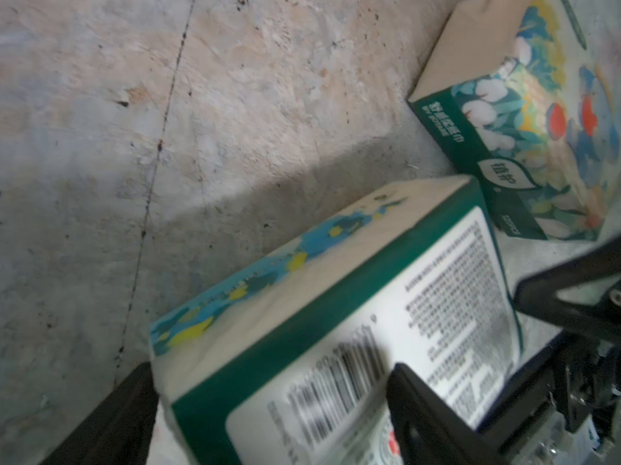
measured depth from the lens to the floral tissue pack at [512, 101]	15.2 cm
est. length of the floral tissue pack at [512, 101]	16.4 cm
